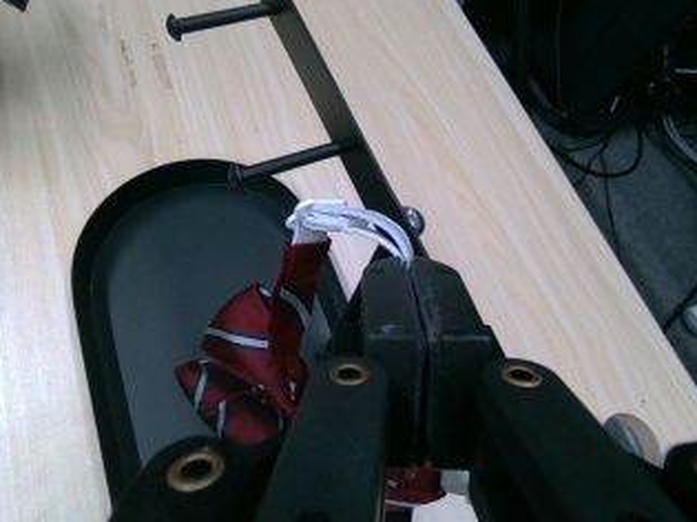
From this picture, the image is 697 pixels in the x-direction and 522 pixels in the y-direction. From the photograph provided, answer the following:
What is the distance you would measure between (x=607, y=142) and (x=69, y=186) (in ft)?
4.80

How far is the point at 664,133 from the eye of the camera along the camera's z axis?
1.47 metres

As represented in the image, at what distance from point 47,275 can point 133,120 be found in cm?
13.7

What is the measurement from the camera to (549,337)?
36.1 cm

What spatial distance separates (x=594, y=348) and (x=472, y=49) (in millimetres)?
310

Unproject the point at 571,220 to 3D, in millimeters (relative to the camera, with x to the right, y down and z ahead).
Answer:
(195, -36, 414)

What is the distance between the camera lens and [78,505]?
0.26 meters

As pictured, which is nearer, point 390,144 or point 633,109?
point 390,144

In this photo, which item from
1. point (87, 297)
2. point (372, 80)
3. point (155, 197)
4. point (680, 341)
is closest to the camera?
point (87, 297)

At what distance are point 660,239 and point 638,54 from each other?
19.48 inches

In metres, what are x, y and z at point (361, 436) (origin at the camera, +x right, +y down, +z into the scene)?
(0.002, 0.021, 0.058)

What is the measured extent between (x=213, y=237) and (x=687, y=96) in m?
1.58

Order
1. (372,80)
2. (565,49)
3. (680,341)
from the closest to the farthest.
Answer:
(372,80), (680,341), (565,49)

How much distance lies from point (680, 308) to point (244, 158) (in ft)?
4.11

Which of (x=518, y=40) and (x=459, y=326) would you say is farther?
(x=518, y=40)

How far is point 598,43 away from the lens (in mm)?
1199

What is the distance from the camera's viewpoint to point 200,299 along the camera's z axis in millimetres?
321

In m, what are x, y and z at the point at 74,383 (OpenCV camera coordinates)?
(-0.164, 0.074, 0.290)

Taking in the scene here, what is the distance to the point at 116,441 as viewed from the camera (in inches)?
10.95

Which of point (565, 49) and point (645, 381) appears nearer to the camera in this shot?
point (645, 381)

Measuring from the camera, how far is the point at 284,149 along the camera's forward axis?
388 millimetres

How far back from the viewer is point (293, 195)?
1.102 ft

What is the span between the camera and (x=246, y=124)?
39.2 cm
